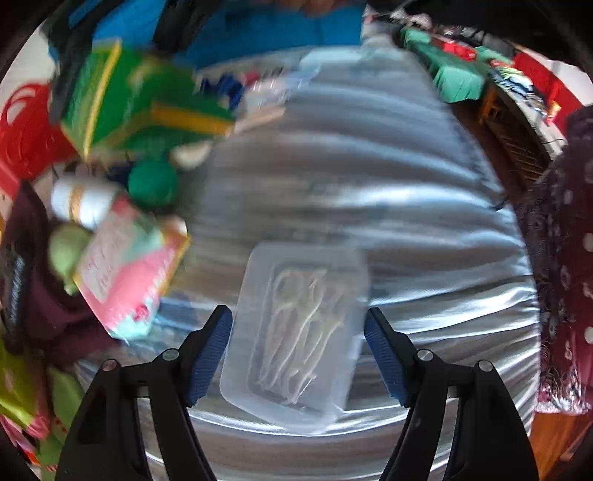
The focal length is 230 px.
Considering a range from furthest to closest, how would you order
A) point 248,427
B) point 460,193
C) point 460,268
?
point 460,193 → point 460,268 → point 248,427

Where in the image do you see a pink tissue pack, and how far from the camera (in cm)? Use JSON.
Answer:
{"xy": [126, 274], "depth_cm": 11.7}

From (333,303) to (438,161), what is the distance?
158 millimetres

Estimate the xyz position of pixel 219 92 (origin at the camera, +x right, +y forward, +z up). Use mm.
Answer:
(-69, 162, 144)

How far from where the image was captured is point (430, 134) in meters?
0.179

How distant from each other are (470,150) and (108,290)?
33.7cm

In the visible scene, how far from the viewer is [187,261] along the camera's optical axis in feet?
0.518

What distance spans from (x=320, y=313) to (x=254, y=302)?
0.040m

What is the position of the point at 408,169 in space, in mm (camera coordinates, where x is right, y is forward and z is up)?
(94, 163, 67)

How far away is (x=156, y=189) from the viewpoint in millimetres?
149

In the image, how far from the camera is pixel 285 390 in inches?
4.44

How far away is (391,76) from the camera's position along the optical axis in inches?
9.19

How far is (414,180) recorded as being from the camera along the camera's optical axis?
0.159m

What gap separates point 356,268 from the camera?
0.440 ft

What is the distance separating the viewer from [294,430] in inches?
4.02

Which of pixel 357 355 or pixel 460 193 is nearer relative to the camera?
pixel 357 355

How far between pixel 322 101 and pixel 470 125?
0.184 metres

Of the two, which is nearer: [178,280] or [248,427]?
[248,427]

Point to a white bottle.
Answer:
(83, 202)
